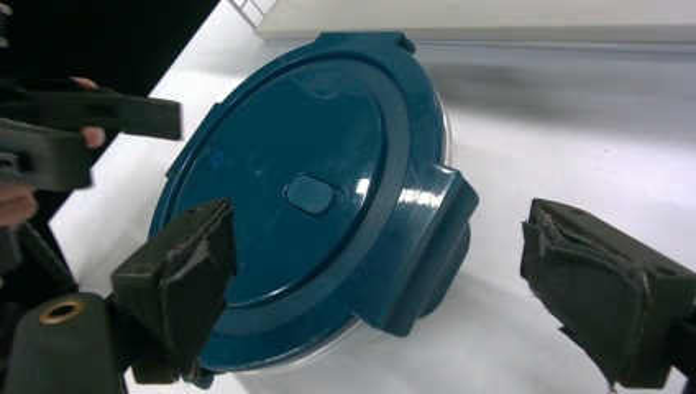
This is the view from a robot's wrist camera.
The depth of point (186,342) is 6.8 cm.
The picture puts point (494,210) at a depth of 16.3 cm.
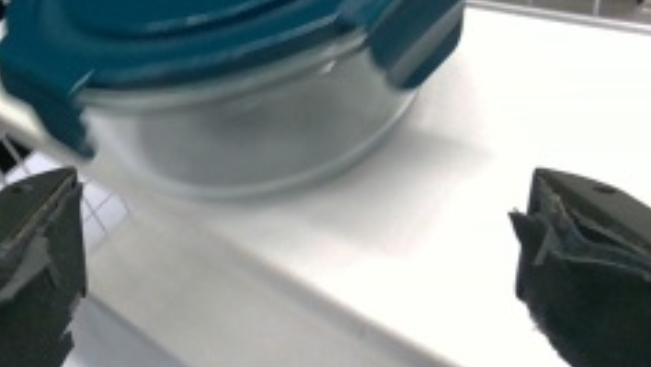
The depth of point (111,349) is 40.8 cm.
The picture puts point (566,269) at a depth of 8.9 cm.
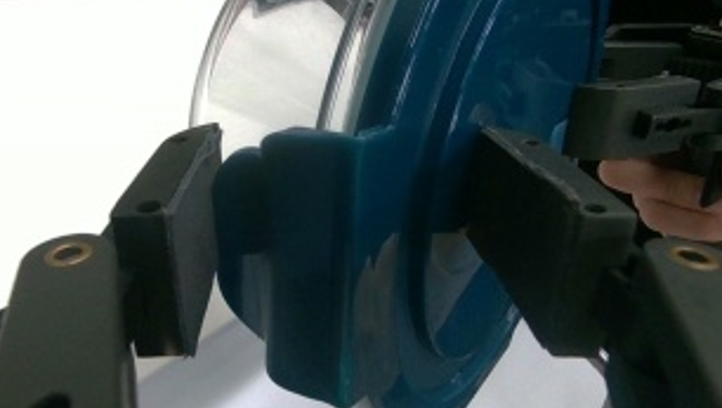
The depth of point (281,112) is 11.4 cm.
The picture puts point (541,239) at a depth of 9.1 cm.
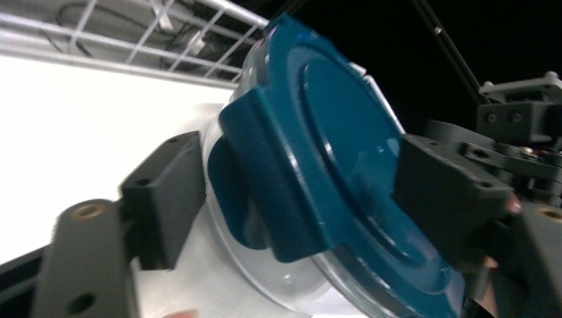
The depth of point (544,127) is 20.2 cm.
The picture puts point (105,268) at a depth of 5.2 cm.
